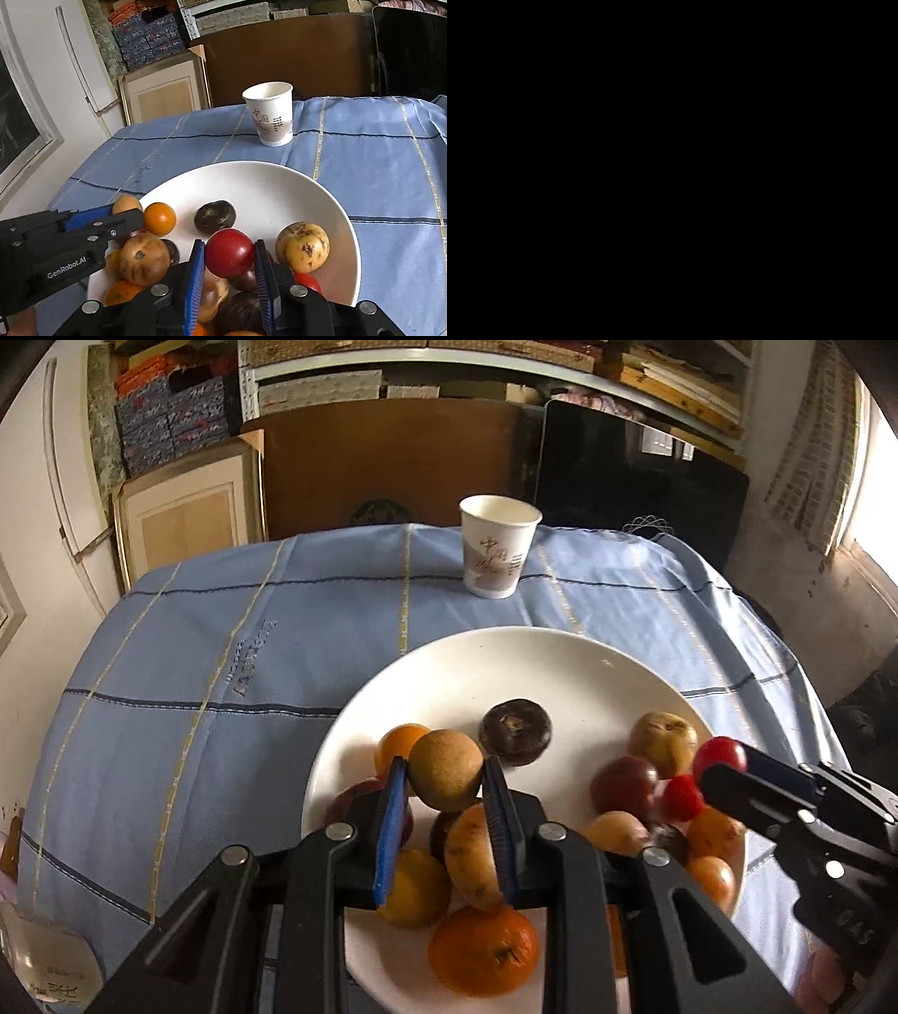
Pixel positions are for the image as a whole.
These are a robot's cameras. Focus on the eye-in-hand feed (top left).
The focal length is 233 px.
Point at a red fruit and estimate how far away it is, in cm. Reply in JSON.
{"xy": [230, 252], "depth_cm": 11.5}
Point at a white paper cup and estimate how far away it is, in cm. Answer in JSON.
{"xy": [270, 113], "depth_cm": 30.3}
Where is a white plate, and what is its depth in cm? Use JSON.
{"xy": [266, 180], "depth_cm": 25.5}
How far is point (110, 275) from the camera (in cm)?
21.3
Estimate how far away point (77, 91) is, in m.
1.113
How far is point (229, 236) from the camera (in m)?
0.120
